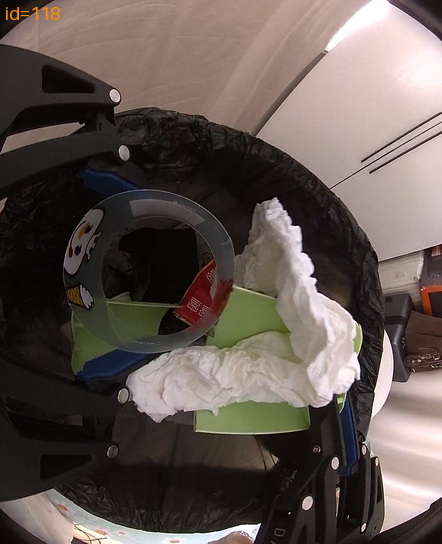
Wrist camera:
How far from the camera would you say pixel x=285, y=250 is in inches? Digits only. 3.4
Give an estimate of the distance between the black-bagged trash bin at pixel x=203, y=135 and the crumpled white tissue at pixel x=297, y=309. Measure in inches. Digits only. 3.9
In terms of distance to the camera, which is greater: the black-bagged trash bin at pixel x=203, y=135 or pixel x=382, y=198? pixel x=382, y=198
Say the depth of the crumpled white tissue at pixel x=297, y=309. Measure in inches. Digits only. 3.2
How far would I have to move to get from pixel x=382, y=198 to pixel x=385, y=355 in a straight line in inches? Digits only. 32.0
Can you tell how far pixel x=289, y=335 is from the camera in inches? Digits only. 3.7
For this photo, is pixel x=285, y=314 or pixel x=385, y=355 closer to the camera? pixel x=285, y=314
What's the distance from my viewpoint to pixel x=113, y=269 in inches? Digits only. 8.6
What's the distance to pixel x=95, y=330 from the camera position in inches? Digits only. 3.5
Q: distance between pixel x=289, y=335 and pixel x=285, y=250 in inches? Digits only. 1.6
